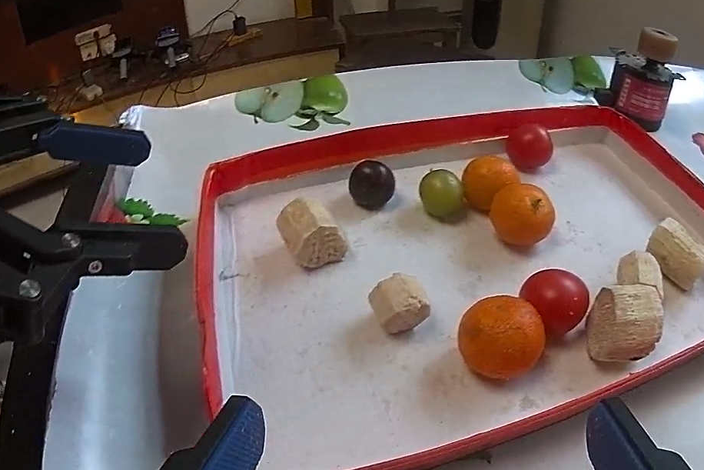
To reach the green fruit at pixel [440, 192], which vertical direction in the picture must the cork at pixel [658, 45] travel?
Down

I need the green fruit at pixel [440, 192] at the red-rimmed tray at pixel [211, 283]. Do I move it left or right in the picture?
Left

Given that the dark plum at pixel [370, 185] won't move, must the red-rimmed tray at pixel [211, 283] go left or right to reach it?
Right

